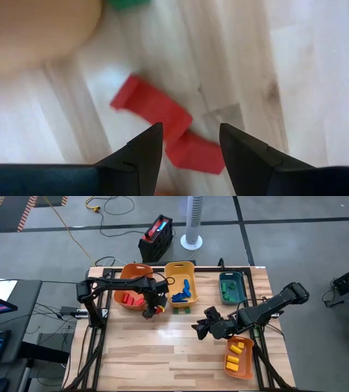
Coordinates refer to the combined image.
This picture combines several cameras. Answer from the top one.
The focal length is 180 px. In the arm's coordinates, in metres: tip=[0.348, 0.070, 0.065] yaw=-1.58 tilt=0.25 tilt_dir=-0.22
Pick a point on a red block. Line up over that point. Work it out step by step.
Red block: pixel (164, 117)
Going straight down, the gripper lands at: (184, 115)
Error right in the image ≈ -0.019 m
Error up in the image ≈ -0.001 m
Image right, in the arm's axes = (cos(yaw), sin(yaw)) = (cos(-1.58), sin(-1.58)) = (-0.009, -1.000)
Image up, in the arm's axes = (-sin(yaw), cos(yaw)) = (1.000, -0.009)
Move = error right × image right + error up × image up = -0.019 × (-0.009, -1.000) + (-0.001) × (1.000, -0.009) = (-0.001, 0.019) m
Target = tip + move = (0.348, 0.070) + (-0.001, 0.019) = (0.347, 0.089) m
Distance to move = √((-0.001)² + 0.019²) = 0.019 m
Already lined up (within 0.02 m)? 0.019 < 0.02, so yes
